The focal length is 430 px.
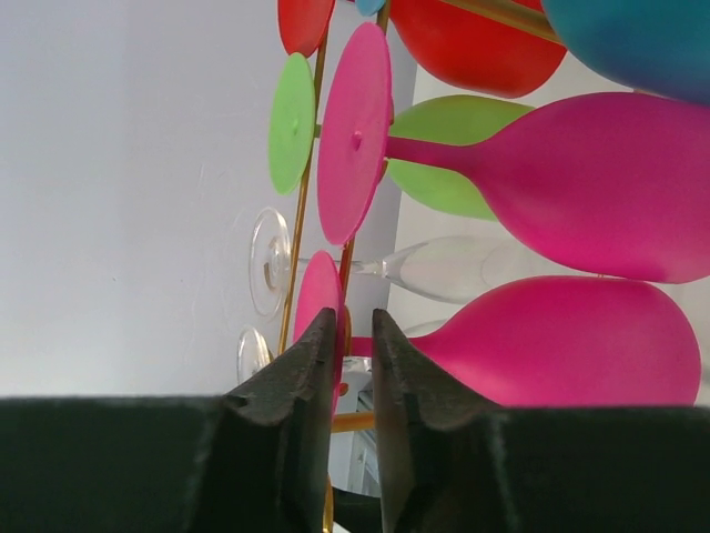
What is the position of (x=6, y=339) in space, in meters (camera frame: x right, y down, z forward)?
(-0.496, 0.102, 0.604)

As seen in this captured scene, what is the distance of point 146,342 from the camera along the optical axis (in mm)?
687

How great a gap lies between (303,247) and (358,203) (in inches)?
24.90

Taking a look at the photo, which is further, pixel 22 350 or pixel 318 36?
pixel 22 350

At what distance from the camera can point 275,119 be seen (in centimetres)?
25.9

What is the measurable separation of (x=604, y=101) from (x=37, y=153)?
67.3cm

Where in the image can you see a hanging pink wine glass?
(567, 340)

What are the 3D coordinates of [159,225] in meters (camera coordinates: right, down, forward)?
(-0.305, -0.062, 0.660)

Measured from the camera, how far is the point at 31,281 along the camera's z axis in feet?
1.98

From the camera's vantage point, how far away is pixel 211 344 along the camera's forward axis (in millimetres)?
732

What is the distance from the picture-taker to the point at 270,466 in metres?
0.05

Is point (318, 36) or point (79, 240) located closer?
point (318, 36)

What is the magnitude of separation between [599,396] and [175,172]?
64.3 centimetres

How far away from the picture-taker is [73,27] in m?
0.57

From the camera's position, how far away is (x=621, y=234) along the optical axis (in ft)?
0.54

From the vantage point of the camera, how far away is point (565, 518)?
0.095 ft

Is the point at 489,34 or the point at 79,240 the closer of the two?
the point at 489,34

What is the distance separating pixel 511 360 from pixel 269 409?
0.13 m
